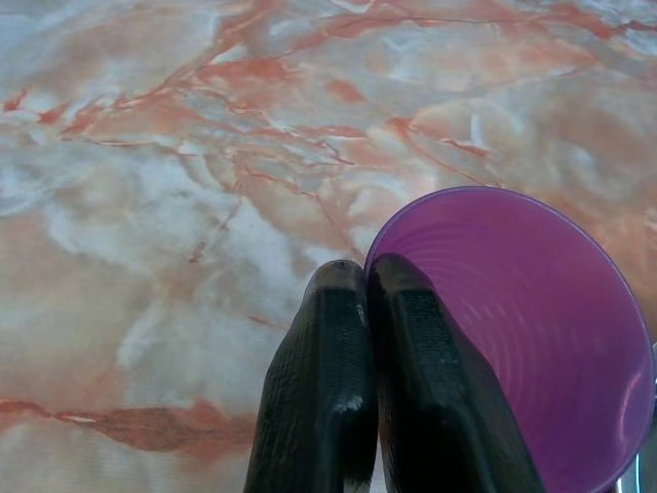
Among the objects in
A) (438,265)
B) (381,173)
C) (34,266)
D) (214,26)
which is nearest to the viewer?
(438,265)

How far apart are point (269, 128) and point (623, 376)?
0.222 metres

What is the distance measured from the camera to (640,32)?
0.395 metres

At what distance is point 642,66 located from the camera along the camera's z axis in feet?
1.189

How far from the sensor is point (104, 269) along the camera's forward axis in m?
0.200

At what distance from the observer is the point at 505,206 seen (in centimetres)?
12.4

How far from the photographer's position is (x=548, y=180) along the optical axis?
0.888 ft

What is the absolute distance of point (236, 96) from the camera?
10.80 inches

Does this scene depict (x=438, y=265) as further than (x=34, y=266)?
No

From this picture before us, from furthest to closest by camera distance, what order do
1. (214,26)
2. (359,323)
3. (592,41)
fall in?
(592,41), (214,26), (359,323)

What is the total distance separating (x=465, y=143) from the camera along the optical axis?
0.279 m

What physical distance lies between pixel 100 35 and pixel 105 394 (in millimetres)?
252

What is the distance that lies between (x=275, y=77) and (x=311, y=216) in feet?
0.393

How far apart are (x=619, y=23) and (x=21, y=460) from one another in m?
0.548

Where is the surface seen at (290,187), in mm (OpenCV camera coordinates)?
(-25, -34, 240)

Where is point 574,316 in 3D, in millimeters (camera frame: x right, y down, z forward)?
(71, 20, 121)

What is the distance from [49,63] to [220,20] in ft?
0.400

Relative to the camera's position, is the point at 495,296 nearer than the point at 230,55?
Yes

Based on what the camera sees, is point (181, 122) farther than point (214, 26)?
No

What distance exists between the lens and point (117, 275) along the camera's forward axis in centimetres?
20.0

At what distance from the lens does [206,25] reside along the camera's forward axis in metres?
0.311

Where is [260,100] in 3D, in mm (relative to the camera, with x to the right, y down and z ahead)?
(-48, -97, 275)

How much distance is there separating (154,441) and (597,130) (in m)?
0.342
